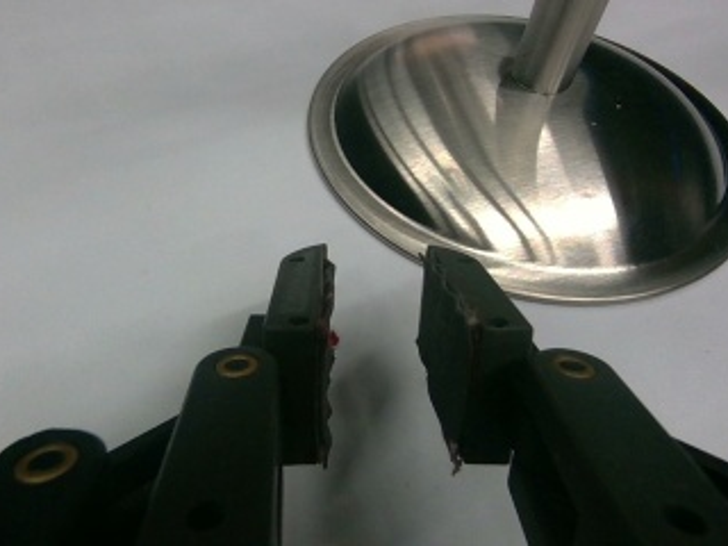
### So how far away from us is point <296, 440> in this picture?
approximately 0.075 m

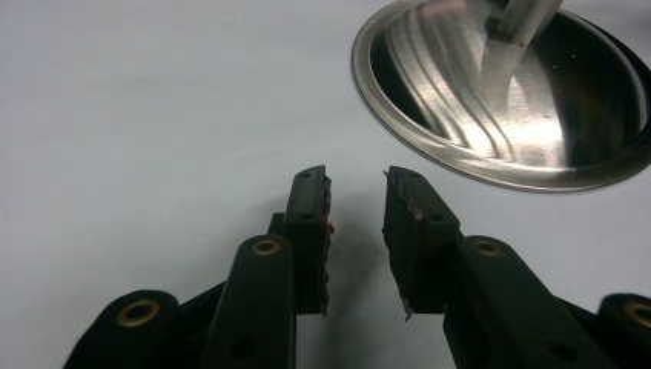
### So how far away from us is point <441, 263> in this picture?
approximately 0.071 m

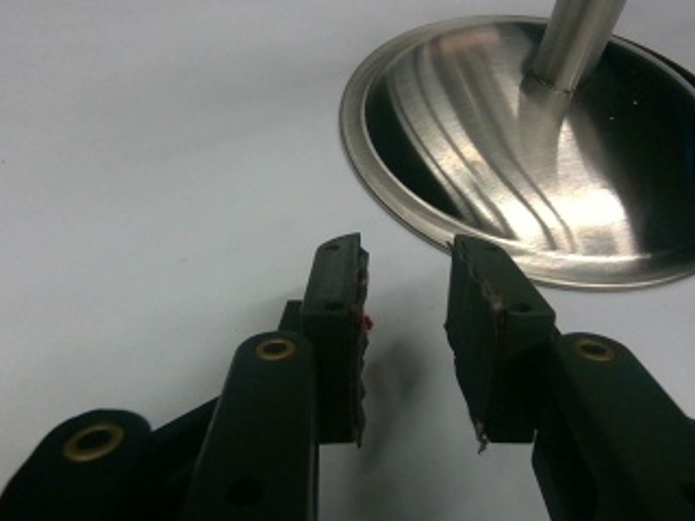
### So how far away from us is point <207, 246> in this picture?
approximately 0.139 m

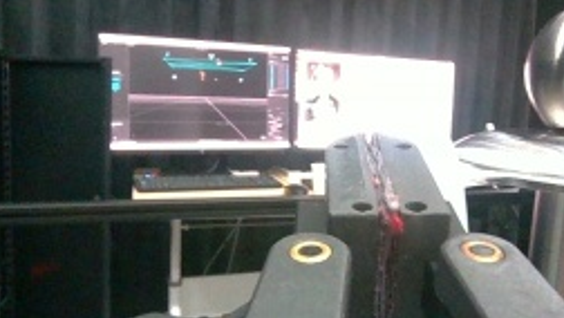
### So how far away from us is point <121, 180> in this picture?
approximately 1.646 m

